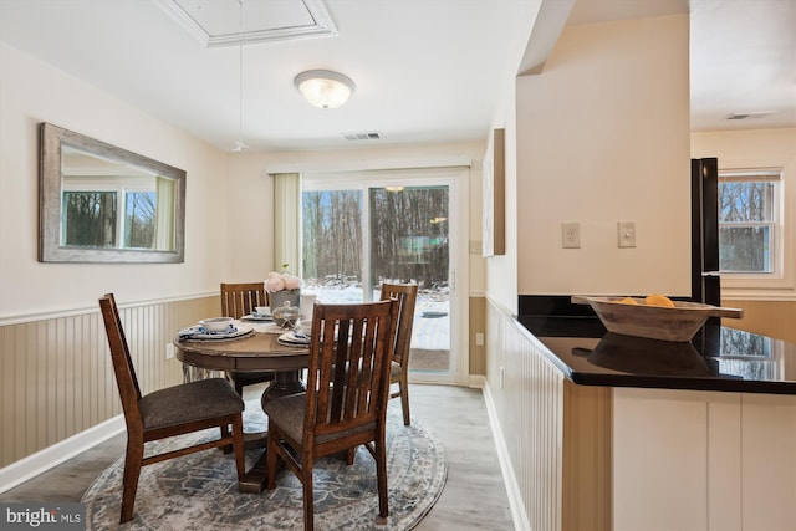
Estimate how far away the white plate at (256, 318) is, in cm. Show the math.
Endpoints: (240, 318), (273, 320)
True size ≈ 21.3 cm
Apparent size = √((273 − 240)² + (320 − 318)²) = 33 px
Focal length ≈ 370 px
Depth = focal length × true size ÷ apparent size = 370 × 21.3 ÷ 33 = 238.8 cm
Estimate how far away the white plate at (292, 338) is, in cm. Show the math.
Endpoints: (278, 337), (310, 340)
True size ≈ 14.7 cm
Apparent size = √((310 − 278)² + (340 − 337)²) = 32 px
Depth = focal length × true size ÷ apparent size = 370 × 14.7 ÷ 32 = 170.0 cm
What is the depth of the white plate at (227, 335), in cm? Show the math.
Endpoints: (178, 333), (253, 332)
True size ≈ 35.7 cm
Apparent size = √((253 − 178)² + (333 − 332)²) = 75 px
Depth = focal length × true size ÷ apparent size = 370 × 35.7 ÷ 75 = 176.1 cm
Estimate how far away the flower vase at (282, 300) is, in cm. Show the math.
Endpoints: (269, 304), (300, 297)
True size ≈ 18.1 cm
Apparent size = √((300 − 269)² + (304 − 297)²) = 32 px
Depth = focal length × true size ÷ apparent size = 370 × 18.1 ÷ 32 = 209.3 cm
